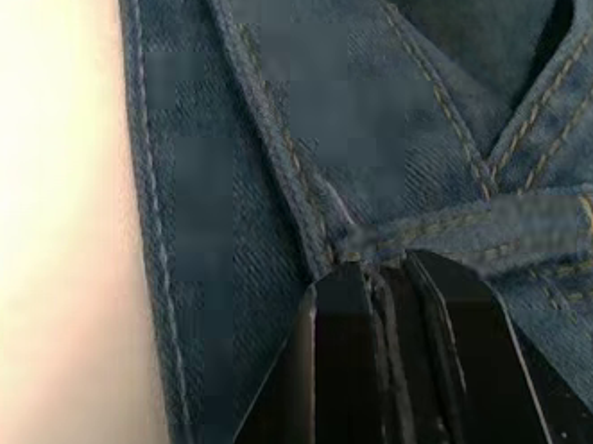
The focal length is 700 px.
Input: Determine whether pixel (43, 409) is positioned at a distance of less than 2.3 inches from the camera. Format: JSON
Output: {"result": false}
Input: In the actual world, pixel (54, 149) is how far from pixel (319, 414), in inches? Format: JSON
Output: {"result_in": 4.0}
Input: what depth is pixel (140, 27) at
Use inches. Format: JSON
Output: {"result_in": 5.7}
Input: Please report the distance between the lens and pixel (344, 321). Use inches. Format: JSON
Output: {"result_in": 2.8}
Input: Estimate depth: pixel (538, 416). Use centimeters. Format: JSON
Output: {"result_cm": 6.2}
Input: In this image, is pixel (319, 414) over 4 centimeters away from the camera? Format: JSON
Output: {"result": true}
